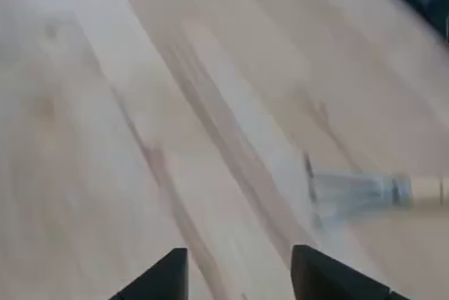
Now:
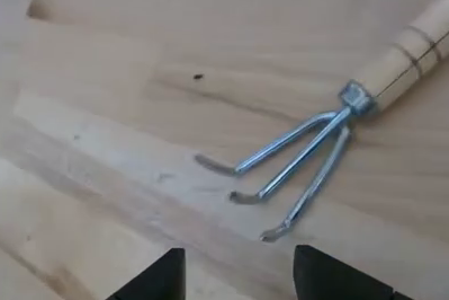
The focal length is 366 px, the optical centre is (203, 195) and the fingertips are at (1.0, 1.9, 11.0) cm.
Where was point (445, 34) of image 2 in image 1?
out of view
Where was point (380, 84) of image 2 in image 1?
[419, 192]
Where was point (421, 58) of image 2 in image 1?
[445, 194]
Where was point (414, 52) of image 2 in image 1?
[445, 189]
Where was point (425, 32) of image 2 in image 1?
out of view
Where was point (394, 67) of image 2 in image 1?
[431, 189]
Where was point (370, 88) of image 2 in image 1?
[414, 190]
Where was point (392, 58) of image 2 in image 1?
[434, 184]
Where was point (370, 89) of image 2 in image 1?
[413, 190]
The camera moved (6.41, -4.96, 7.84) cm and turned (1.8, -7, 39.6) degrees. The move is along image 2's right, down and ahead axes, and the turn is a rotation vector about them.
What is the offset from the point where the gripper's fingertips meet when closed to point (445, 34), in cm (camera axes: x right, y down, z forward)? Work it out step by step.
Same point in image 1: out of view, so can't triangulate
Estimated depth ~ 11.8 cm
Right of the camera = (x - centre x) * depth / focal length = (445 - 203) * 11.8 / 366 = 7.8 cm
Down from the camera = (y - centre y) * depth / focal length = (34 - 195) * 11.8 / 366 = -5.2 cm
Offset = (right, down, depth) - fingertips = (7.8, -5.2, 11.8) - (1.0, 1.9, 11.0) = (6.8, -7.1, 0.8) cm
Between the fingers? no
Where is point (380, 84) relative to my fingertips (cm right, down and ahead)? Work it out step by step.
Same point in image 1: (419, 192)
Lens distortion: small
With the camera's turn undone = (419, 192) rotated by (-1.8, 7, -39.6) degrees = (426, 40)
Parallax in x = 426 - 380 = 46 px
Pixels from centre = 426 - 203 = 223 px
Depth = (focal length * move right - pixels from centre * move ahead) / parallax = (366 * 6.41 - 223 * 7.84) / 46 = (2346.06 - 1748.32) / 46 = 597.74 / 46 = 13.0 cm
Right of the camera = (x - centre x) * depth / focal length = (380 - 203) * 13.0 / 366 = 6.3 cm
Down from the camera = (y - centre y) * depth / focal length = (84 - 195) * 13.0 / 366 = -3.9 cm
Offset = (right, down, depth) - fingertips = (6.3, -3.9, 13.0) - (1.0, 1.9, 11.0) = (5.3, -5.8, 2.0) cm
Between the fingers? no
